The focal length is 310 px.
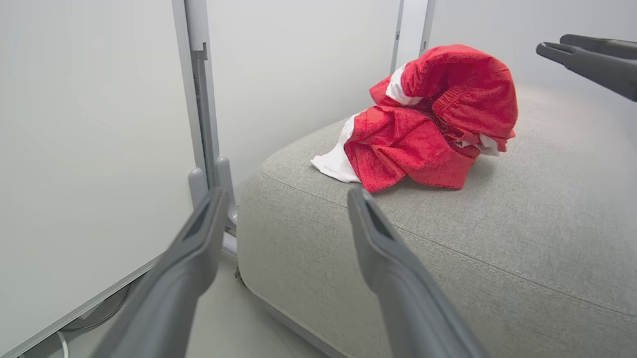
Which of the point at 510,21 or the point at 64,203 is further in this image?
the point at 510,21

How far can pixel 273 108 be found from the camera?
0.86 metres

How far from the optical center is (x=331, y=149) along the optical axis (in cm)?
50.2

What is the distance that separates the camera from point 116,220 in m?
0.56

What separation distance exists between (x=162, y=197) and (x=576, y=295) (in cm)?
65.7

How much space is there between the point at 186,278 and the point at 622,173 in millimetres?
597

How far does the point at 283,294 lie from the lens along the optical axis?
0.49 m

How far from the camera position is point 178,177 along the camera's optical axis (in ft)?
2.15

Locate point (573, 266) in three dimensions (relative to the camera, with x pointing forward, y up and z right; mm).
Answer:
(301, -81, 237)

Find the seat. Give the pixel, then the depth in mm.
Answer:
[495,241], 330 mm

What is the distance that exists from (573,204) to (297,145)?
38.5 cm

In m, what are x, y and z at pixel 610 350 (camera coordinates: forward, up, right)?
(0.267, -0.144, 0.246)

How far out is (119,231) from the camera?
570mm

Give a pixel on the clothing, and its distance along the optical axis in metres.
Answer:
(433, 120), 0.397 metres

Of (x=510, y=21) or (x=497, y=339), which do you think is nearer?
(x=497, y=339)

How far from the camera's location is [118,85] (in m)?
0.50

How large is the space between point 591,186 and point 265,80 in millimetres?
676

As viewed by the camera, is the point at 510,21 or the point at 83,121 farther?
the point at 510,21

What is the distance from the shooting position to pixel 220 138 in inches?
28.72

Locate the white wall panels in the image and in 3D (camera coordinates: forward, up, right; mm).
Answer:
(16, 146), at (400, 45, -422)
